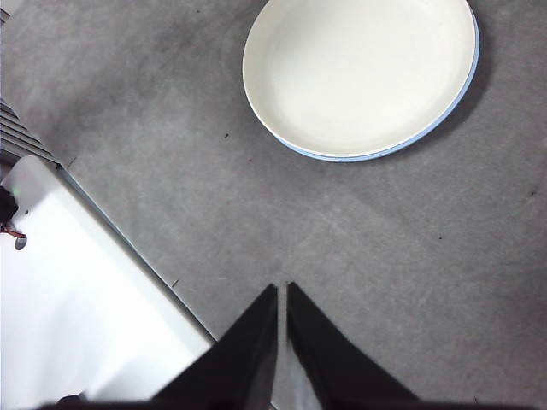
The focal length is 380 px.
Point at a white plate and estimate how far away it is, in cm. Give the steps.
Position in the image: (350, 79)
Edges: (244, 80), (470, 80)
Span in pixels = 470 - 244 = 226 px
True span ≈ 19.7 cm
Depth = focal length × true span / span in pixels = 380 × 19.7 / 226 = 33.1 cm
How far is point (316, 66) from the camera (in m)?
0.378
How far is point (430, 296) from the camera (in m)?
0.293
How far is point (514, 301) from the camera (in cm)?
27.3
